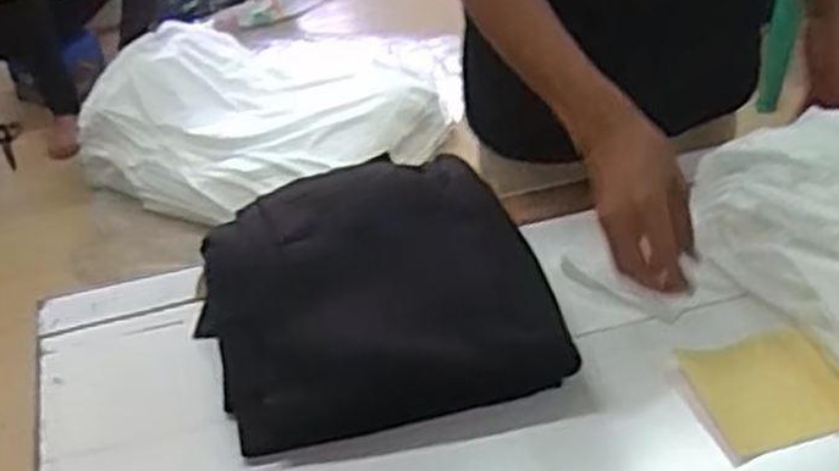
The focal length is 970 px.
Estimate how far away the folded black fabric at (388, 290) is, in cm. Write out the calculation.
Edge pixels: (197, 339), (532, 248)
Physical span ≈ 30.8 cm
Span in the image = √((532 − 197)² + (339 − 248)²) = 347 px
Depth = focal length × physical span / span in the image = 970 × 30.8 / 347 = 86.1 cm
